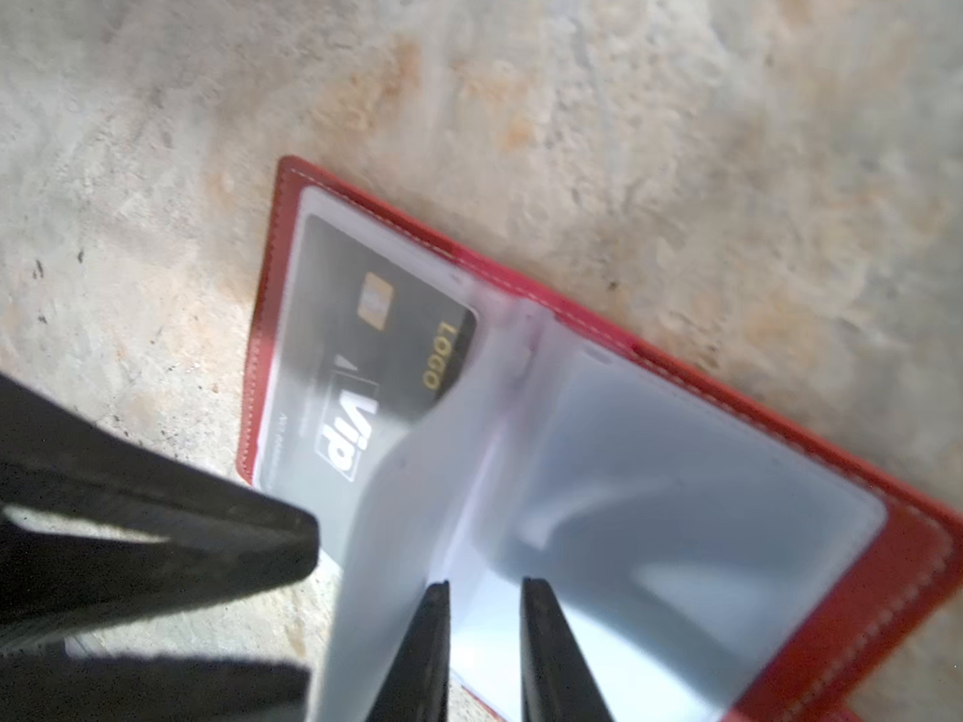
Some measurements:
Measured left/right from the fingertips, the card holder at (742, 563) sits 5.1 cm to the right.
